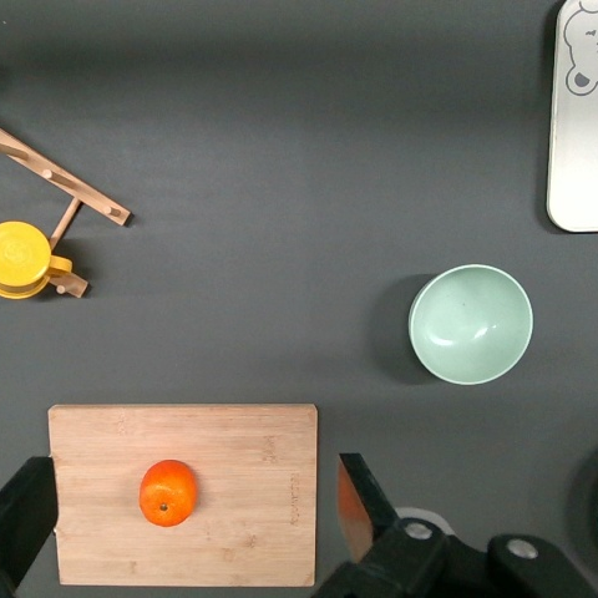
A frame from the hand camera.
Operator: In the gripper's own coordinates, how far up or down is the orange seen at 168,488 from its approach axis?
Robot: down 18.2cm
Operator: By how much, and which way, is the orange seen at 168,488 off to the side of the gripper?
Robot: left 5.9cm
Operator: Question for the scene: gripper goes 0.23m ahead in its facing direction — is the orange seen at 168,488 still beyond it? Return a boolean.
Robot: true
